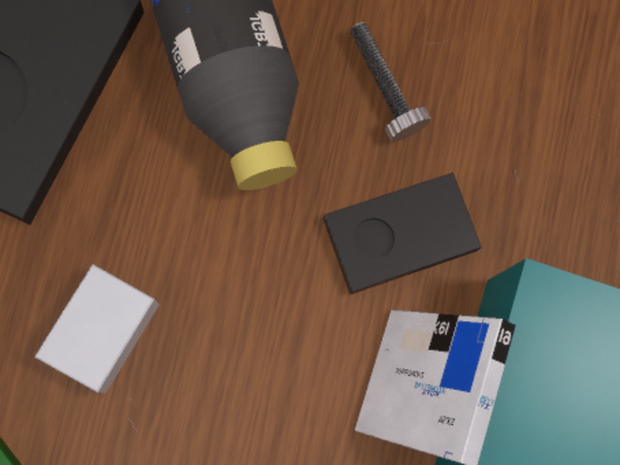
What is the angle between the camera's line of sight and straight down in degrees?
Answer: approximately 12°
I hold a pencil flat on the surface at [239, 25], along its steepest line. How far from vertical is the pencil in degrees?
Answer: approximately 76°
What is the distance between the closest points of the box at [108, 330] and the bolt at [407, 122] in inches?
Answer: approximately 5.7 inches
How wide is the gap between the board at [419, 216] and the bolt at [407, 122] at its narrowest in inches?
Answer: approximately 1.0 inches
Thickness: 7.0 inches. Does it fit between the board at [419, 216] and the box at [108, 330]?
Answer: no
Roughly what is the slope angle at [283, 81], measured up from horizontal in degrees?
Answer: approximately 55°
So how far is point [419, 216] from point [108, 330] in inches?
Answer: approximately 6.5 inches
